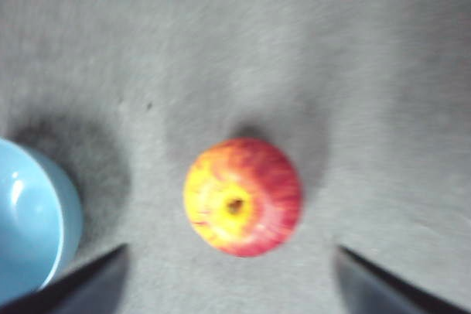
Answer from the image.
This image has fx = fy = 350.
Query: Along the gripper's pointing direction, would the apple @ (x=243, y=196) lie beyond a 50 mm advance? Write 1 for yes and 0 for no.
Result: 1
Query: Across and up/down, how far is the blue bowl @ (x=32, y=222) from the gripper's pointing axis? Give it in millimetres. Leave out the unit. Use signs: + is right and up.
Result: -170, -64
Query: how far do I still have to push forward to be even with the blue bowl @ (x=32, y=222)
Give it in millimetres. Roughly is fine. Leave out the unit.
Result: 148
